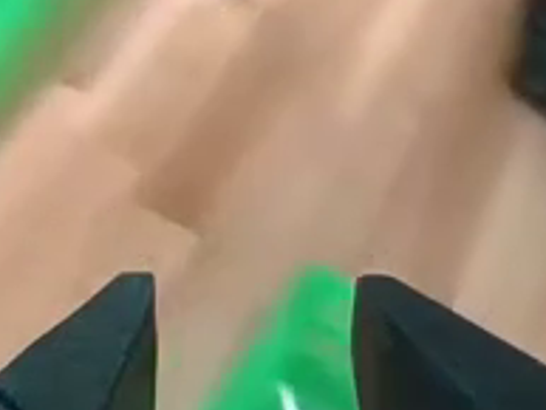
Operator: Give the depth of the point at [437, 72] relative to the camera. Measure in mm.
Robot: Estimated at 553 millimeters.
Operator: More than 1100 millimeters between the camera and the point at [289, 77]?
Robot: No.
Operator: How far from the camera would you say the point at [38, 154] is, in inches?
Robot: About 18.4 inches from the camera.
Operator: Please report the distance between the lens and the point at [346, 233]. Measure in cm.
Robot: Close to 48.4 centimeters.
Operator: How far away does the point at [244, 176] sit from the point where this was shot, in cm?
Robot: I'd estimate 48.8 centimeters.
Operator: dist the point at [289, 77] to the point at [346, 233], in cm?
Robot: My estimate is 10.3 centimeters.
